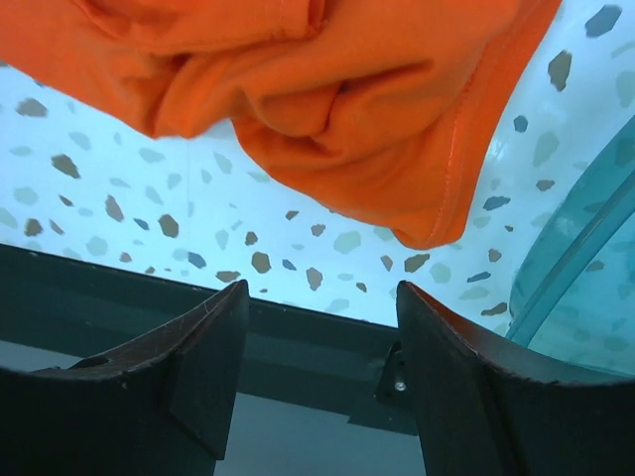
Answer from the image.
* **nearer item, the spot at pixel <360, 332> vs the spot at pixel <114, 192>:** The spot at pixel <114, 192>
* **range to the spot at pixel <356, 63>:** 156mm
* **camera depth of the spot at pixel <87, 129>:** 247mm
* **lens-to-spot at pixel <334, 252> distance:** 276mm
